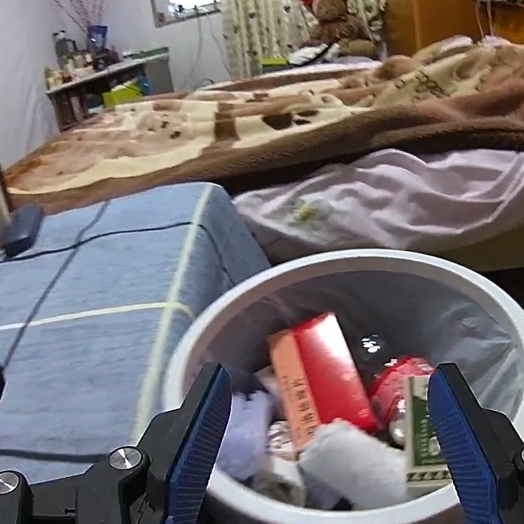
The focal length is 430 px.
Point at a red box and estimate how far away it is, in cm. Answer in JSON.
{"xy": [317, 376], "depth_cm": 30.7}
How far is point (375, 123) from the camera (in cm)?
70.5
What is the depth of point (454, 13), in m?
1.76
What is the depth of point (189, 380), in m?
0.27
